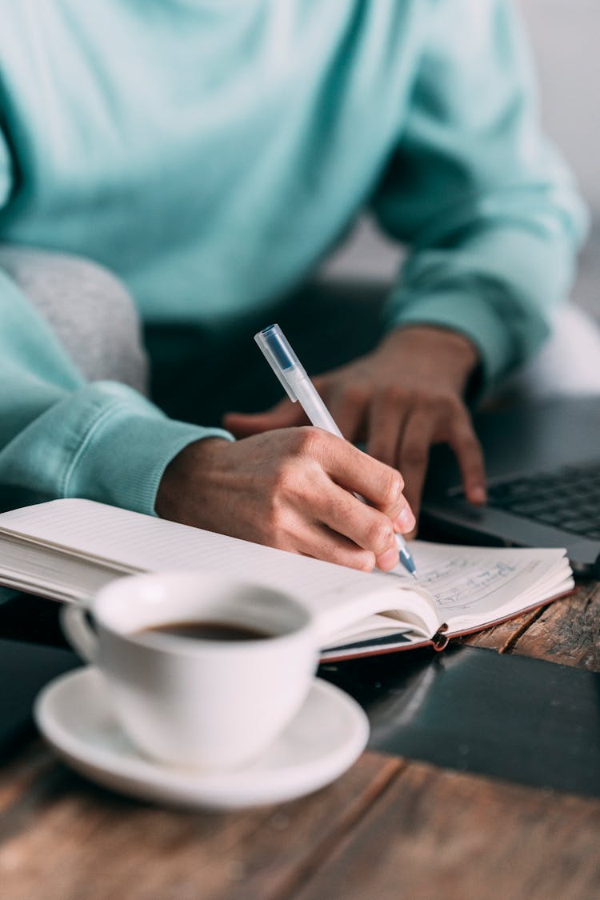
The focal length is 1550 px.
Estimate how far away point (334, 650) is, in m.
0.719
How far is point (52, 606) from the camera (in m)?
0.764
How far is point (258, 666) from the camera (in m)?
0.592
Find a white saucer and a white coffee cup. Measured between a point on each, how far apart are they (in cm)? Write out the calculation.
White saucer: at (237, 787), depth ~ 58.8 cm
White coffee cup: at (195, 670), depth ~ 59.0 cm
Gap in the image plane ~ 4.7 cm
Depth gap = 59.0 - 58.8 = 0.2 cm
Straight-line distance = sqrt(gap in the image plane**2 + depth gap**2) = sqrt(4.7**2 + 0.2**2) = 4.7 cm
